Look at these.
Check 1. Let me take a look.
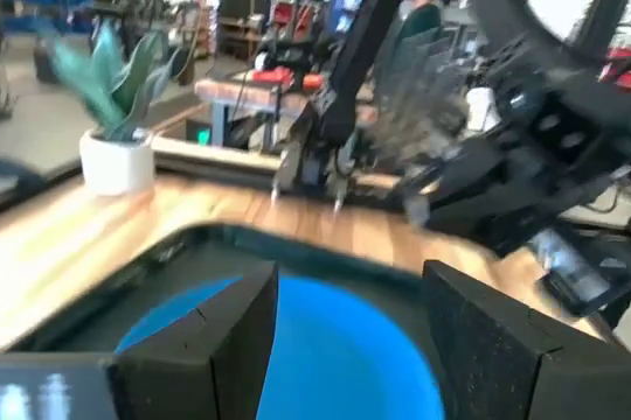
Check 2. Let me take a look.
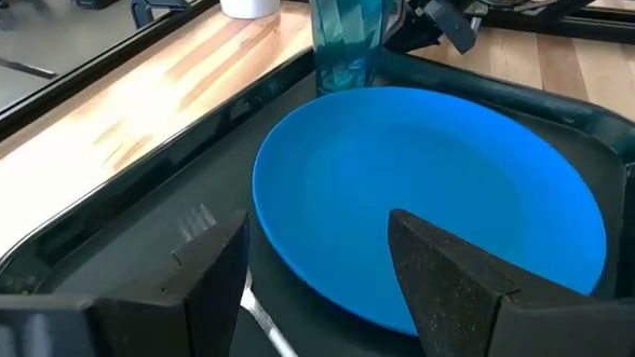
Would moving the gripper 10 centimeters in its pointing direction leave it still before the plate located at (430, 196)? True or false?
true

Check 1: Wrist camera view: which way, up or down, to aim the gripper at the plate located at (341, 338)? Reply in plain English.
That's a move down.

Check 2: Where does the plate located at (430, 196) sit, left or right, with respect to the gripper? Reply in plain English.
Right, that's it.

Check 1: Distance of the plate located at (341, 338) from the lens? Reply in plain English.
The plate located at (341, 338) sits about 36 centimeters away.

